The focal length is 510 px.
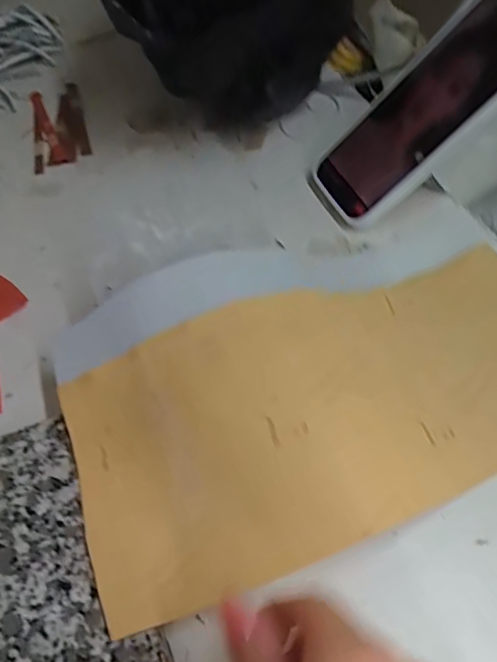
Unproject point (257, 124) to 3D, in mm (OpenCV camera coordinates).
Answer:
(5, -183, 509)

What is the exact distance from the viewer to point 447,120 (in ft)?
1.340

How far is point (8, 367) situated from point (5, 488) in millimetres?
115

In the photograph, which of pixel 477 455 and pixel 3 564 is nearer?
pixel 3 564

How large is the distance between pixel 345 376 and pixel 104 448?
0.484ft

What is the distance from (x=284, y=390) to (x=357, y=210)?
0.204m

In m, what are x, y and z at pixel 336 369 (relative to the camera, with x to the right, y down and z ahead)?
(0.050, 0.025, 0.303)

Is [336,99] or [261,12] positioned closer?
[261,12]

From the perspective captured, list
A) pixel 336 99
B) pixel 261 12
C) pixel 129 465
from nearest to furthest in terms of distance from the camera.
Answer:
pixel 129 465
pixel 261 12
pixel 336 99

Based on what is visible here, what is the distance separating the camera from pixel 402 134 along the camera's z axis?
421 millimetres

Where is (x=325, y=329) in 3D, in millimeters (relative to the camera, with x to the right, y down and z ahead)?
(45, 2, 319)

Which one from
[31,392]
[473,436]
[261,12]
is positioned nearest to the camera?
[473,436]

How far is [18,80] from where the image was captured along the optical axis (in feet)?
2.128

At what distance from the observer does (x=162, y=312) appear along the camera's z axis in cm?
36.0

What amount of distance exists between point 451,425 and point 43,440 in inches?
9.81

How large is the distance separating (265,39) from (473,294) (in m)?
0.250

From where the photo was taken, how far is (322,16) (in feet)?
1.714

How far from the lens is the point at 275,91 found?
0.490 m

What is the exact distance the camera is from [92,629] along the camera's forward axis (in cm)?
23.2

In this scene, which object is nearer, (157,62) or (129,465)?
(129,465)

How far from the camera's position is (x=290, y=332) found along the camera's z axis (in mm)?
297

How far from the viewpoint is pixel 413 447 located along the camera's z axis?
11.76 inches

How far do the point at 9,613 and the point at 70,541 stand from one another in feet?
0.153
